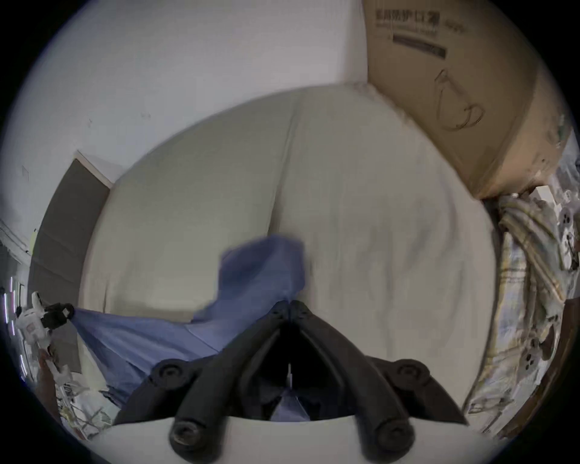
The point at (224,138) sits 40 cm from the camera.
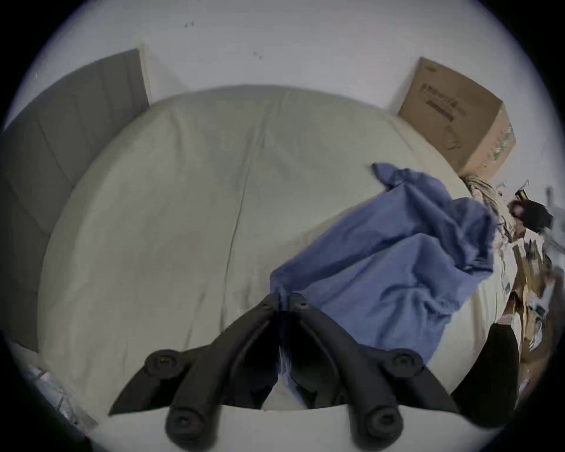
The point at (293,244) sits 19 cm from the camera.
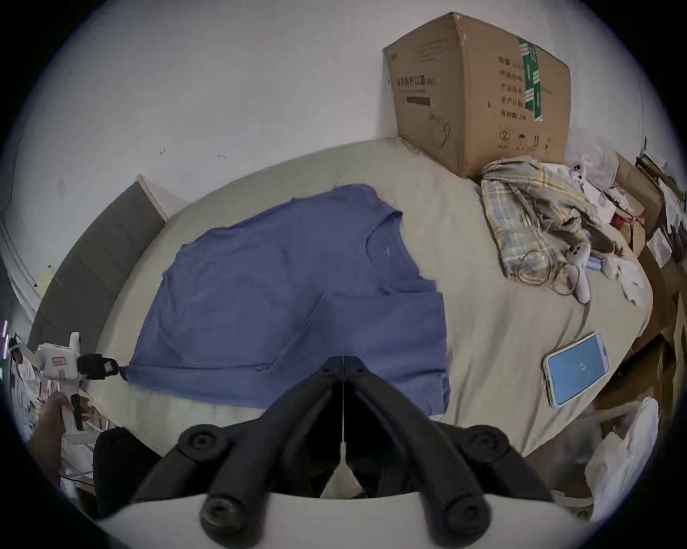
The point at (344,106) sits 76 cm from the camera.
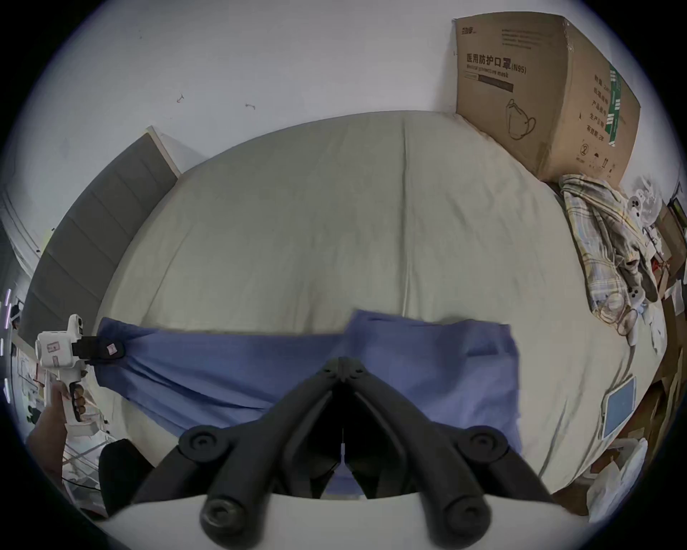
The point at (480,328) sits 19 cm from the camera.
